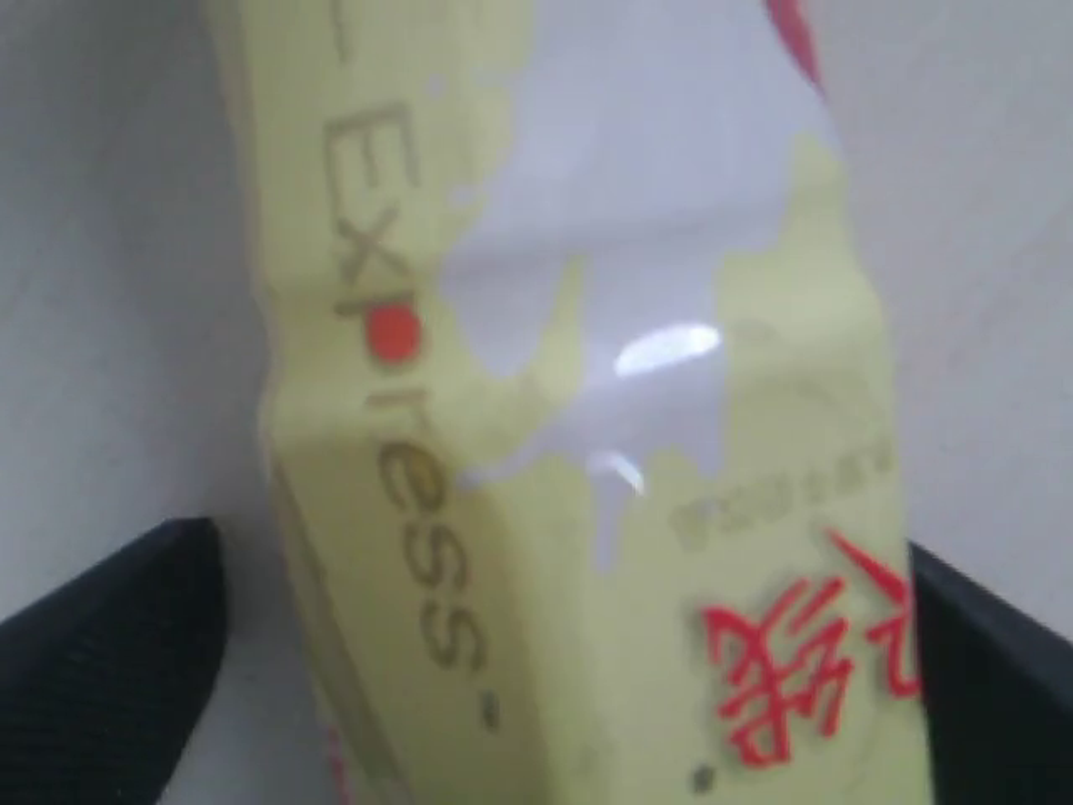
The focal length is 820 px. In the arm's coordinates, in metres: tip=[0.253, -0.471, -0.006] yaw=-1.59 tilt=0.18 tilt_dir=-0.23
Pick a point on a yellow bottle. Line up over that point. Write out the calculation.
Yellow bottle: pixel (570, 436)
Where the gripper would land: (543, 572)
Offset right in the picture ≈ -0.002 m
Offset up in the picture ≈ 0.037 m
Picture right, in the arm's axes = (cos(yaw), sin(yaw)) = (cos(-1.59), sin(-1.59)) = (-0.019, -1.000)
Picture up, in the arm's axes = (-sin(yaw), cos(yaw)) = (1.000, -0.019)
Move = offset right * picture right + offset up * picture up = -0.002 * (-0.019, -1.000) + 0.037 * (1.000, -0.019) = (0.037, 0.001) m
Goal = tip + move = (0.253, -0.471) + (0.037, 0.001) = (0.290, -0.470) m
Length of the move = sqrt(0.037^2 + 0.001^2) = 0.037 m
Already lined up (within 0.02 m)? 0.037 >= 0.02, so no
